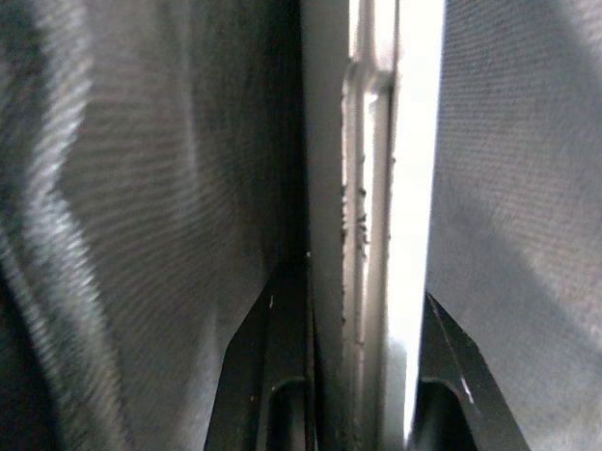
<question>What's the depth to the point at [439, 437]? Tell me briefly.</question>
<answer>Measured from the camera, the point at [439, 437] is 6.2 centimetres away.</answer>
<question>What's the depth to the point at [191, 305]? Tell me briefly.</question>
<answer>Measured from the camera, the point at [191, 305] is 7.7 centimetres away.</answer>
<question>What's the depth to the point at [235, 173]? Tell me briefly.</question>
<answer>Measured from the camera, the point at [235, 173] is 7.9 centimetres away.</answer>
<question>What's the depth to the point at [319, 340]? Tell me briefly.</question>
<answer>Measured from the camera, the point at [319, 340] is 6.7 centimetres away.</answer>
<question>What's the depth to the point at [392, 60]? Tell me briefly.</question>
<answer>Measured from the camera, the point at [392, 60] is 5.0 centimetres away.</answer>
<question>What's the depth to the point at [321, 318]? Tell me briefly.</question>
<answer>Measured from the camera, the point at [321, 318] is 6.6 centimetres away.</answer>
